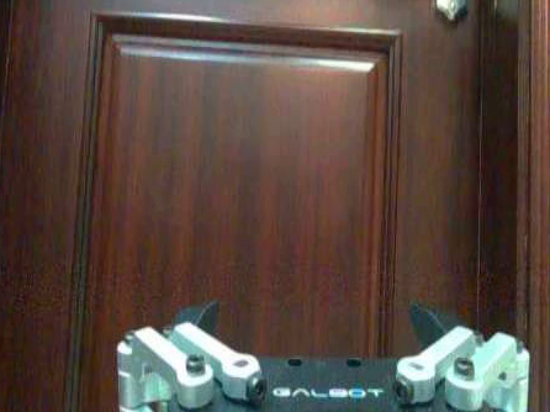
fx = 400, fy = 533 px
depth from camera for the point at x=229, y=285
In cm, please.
57.2 cm
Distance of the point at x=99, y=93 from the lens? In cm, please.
58.4 cm
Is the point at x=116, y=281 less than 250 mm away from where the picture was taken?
no
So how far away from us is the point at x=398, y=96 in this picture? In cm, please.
56.5 cm
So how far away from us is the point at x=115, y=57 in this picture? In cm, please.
58.6 cm
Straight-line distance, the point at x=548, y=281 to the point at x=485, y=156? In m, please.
0.155 m
